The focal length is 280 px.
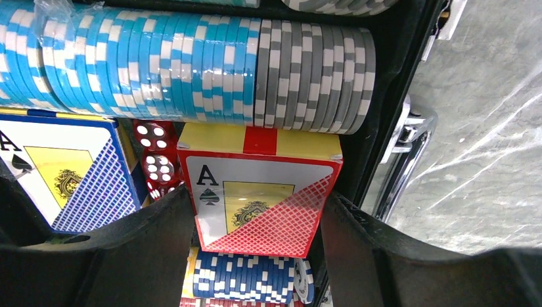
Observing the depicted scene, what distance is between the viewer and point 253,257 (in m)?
0.185

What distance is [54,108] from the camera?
104mm

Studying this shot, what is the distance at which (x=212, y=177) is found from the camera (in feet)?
0.390

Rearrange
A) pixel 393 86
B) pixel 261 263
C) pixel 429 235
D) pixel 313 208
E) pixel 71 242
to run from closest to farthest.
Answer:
pixel 71 242
pixel 393 86
pixel 313 208
pixel 261 263
pixel 429 235

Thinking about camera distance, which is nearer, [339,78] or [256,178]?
[339,78]

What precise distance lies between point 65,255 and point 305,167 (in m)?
0.081

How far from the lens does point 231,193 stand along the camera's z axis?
4.97 inches

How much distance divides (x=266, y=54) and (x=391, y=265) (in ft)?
0.225

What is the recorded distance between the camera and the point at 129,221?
0.092 m

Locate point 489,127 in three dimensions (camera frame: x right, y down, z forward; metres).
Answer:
(0.119, -0.014, 0.152)

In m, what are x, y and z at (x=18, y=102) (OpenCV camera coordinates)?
(-0.091, -0.018, 0.102)

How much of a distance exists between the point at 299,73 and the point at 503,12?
0.323 feet

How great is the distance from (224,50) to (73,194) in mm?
130

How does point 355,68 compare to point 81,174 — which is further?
point 81,174

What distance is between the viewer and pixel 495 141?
15.7 cm

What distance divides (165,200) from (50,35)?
2.60 inches

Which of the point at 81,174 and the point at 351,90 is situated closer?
the point at 351,90

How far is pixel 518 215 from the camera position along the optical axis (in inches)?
7.66

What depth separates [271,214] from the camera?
0.137m

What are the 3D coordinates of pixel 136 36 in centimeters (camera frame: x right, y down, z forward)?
(-4.2, -3.7, 8.9)

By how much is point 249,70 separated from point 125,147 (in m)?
0.084

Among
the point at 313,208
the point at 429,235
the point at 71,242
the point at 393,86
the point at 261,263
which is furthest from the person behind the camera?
the point at 429,235

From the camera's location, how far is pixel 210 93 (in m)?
0.093
